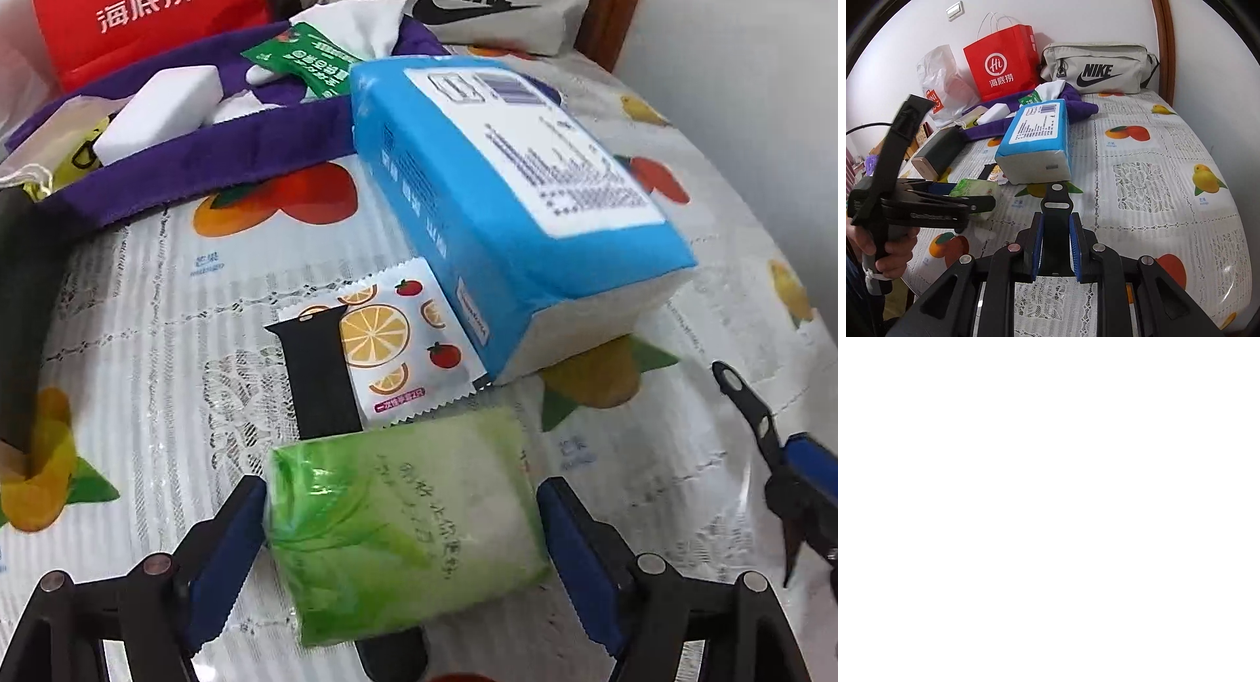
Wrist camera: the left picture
[request] Please report the distance between the lens and the black strap @ x=323, y=379. No need to be exact.
[reply] roughly 5 inches
[request] Any idea how far the blue tissue brick @ x=515, y=202 is from the purple cloth tray @ x=201, y=149? No need to be exact.
[reply] roughly 6 inches
[request] Camera distance of the blue tissue brick @ x=515, y=202? No need to be exact.
[reply] roughly 5 inches
[request] Estimate the distance from the camera to the purple cloth tray @ x=201, y=149. No need to be exact.
[reply] roughly 6 inches
